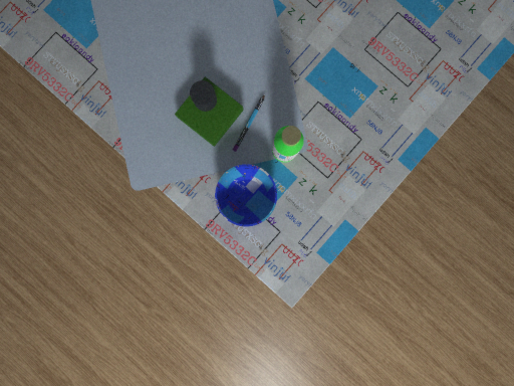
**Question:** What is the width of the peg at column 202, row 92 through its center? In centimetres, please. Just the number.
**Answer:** 4.4

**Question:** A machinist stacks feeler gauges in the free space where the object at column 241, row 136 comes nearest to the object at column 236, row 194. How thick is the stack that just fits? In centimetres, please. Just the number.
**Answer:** 4.1

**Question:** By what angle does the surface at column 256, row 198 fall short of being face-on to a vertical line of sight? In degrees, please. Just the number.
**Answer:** 0

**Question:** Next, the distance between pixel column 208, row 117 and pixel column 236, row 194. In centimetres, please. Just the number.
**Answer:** 15.6

